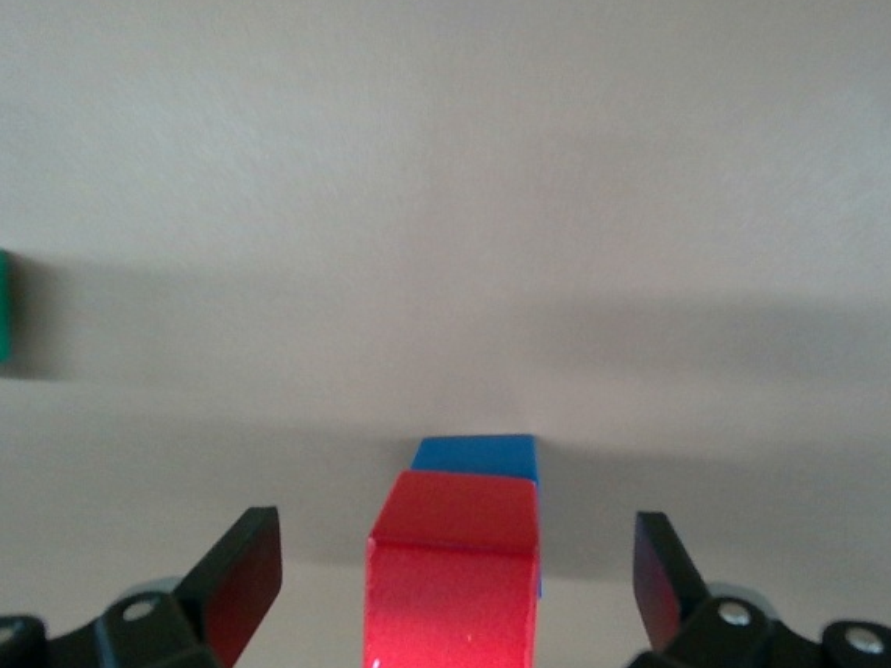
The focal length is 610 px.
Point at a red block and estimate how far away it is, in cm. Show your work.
Position in the image: (453, 593)
Endpoints: (368, 573), (536, 580)
Span in the image = √((536 - 368)² + (580 - 573)²) = 168 px
True span ≈ 5.0 cm
Distance = focal length · true span / span in the image = 610 · 5.0 / 168 = 18.2 cm
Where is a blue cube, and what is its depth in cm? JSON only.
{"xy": [476, 456], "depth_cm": 24.7}
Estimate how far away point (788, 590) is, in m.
0.271
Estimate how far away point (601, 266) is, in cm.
25.5
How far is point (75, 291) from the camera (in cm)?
26.2
